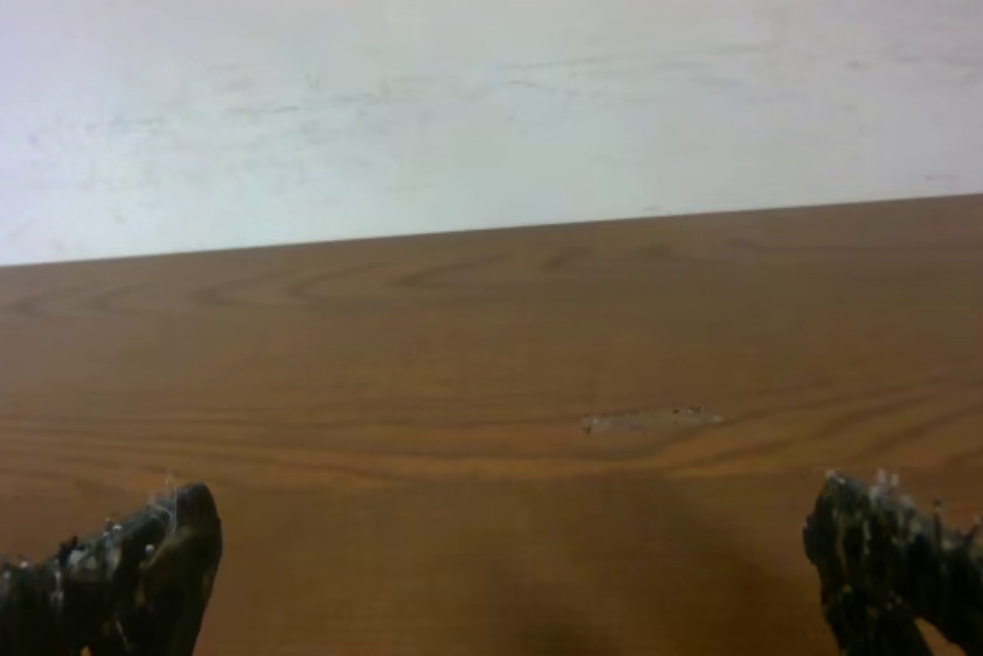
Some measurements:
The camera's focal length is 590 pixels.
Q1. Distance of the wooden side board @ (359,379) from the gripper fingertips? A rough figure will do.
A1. It measures 34 centimetres.

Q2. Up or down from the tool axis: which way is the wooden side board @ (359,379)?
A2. The gripper should go down.

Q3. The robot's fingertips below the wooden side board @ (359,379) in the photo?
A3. Yes.

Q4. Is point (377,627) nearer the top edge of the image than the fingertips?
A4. No.

